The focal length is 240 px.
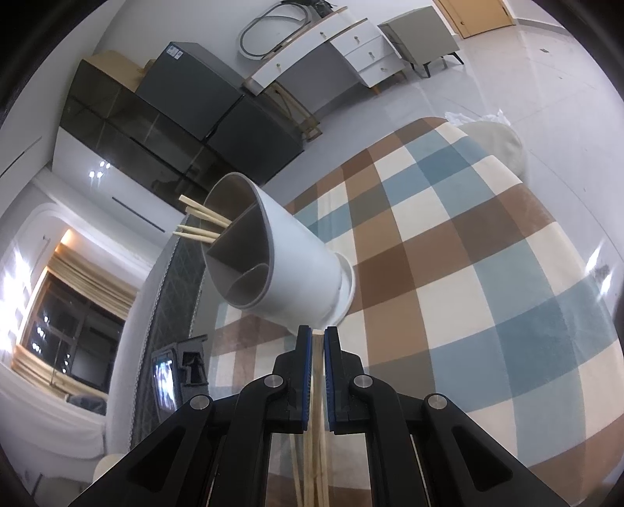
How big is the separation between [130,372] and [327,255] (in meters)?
0.963

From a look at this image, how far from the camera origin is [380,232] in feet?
0.965

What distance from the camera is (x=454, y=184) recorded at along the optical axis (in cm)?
24.4

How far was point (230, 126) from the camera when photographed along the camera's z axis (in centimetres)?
142.0

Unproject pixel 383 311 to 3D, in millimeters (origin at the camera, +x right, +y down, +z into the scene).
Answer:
(67, 42, 240)

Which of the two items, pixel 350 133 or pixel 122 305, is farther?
pixel 122 305

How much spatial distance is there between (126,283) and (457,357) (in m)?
4.672

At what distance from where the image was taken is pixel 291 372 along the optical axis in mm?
82

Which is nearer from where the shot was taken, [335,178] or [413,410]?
[413,410]

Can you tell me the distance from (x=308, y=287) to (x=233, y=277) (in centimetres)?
9.6

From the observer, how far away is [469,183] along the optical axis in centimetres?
23.0

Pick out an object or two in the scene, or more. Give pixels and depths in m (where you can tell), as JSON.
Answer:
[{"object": "chopstick", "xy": [317, 386]}, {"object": "dark cabinet", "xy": [175, 117], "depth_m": 1.259}, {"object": "holder", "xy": [280, 265], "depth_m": 0.199}]

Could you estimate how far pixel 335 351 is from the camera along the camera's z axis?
0.095 metres

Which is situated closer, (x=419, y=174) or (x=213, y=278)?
(x=213, y=278)

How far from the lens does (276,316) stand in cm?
23.1

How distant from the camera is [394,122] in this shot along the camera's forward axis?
1078mm

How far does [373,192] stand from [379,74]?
159.2 cm

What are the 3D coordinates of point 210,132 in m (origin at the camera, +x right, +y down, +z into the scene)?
(-0.796, -1.025, 1.427)
